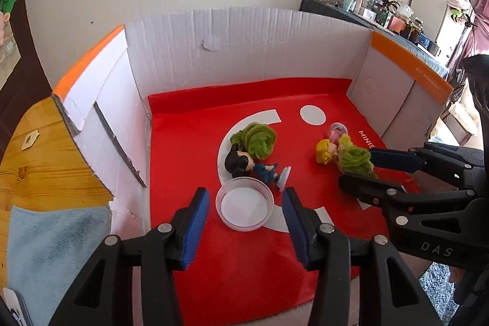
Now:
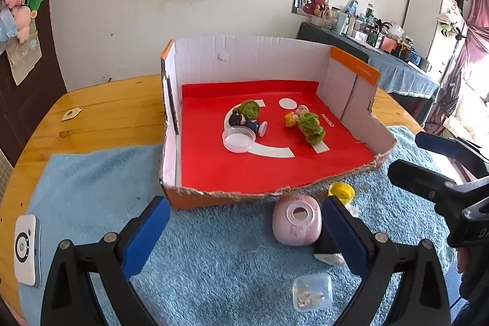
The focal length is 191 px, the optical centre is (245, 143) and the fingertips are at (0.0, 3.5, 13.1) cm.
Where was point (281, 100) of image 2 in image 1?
[302, 109]
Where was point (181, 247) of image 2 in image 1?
out of view
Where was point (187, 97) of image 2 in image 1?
[157, 113]
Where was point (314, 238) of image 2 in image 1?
out of view
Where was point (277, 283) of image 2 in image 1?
out of view
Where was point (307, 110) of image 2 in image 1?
[348, 136]
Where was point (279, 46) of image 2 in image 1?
[301, 26]
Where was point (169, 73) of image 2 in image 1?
[104, 95]
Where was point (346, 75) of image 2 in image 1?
[397, 78]
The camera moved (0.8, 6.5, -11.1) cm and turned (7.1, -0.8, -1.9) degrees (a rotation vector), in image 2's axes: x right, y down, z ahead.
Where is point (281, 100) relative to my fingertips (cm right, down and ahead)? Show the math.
In image 1: (302, 109)
Lens distortion: small
Without the rotation = (302, 109) rotated by (-7.1, 0.8, 1.9) degrees = (305, 135)
Parallax in y = 135 - 100 = 35 px
Pixels from centre = 135 - 143 = -8 px
Depth = (focal length * move down - pixels from centre * move ahead) / parallax = (191 * 6.5 - (-8) * (-11.1)) / 35 = (1241.5 - 88.8) / 35 = 1152.7 / 35 = 32.9 cm
Right of the camera: about 6.3 cm
Down from the camera: about -7.7 cm
From the fingertips = (right, down, depth) - fingertips = (6.3, -7.7, 32.9) - (0.0, 3.5, 13.1) = (6.3, -11.2, 19.8) cm
Between the fingers? no
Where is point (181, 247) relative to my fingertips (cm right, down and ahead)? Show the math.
In image 1: out of view, so can't triangulate
Estimated depth: about 14.5 cm
Right of the camera: about -5.7 cm
Down from the camera: about 9.2 cm
From the fingertips = (right, down, depth) - fingertips = (-5.7, 9.2, 14.5) - (0.0, 3.5, 13.1) = (-5.7, 5.7, 1.4) cm
Between the fingers? no
